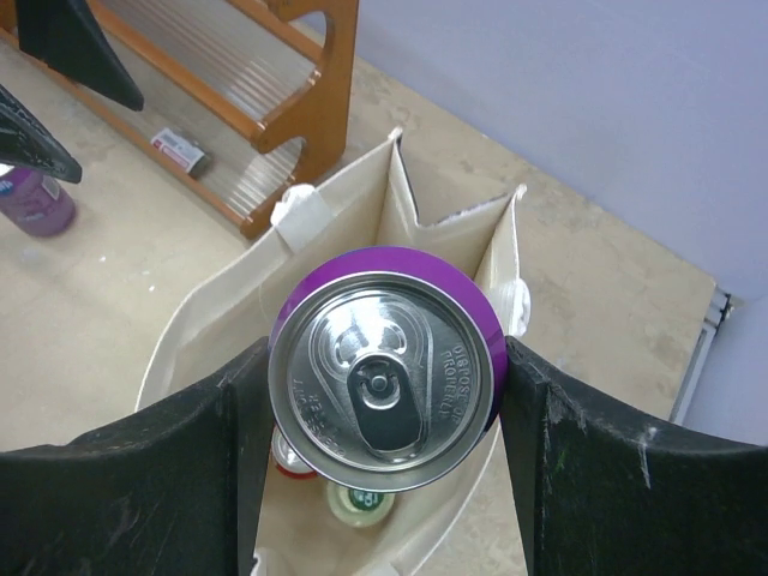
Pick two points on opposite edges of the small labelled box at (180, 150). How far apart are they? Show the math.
Actual size ≈ 7.7 cm
Opposite edges: (158, 132), (205, 170)
Size in the image = √((205 - 158)² + (170 - 132)²) = 60 px
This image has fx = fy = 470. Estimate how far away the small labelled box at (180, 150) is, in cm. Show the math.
Depth = focal length · actual size / size in the image = 470 · 7.7 / 60 = 60.3 cm
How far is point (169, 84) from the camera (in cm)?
66.8
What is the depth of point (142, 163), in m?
0.618
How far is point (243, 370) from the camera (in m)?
0.112
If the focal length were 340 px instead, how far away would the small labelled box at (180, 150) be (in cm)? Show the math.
Depth = focal length · actual size / size in the image = 340 · 7.7 / 60 = 43.6 cm
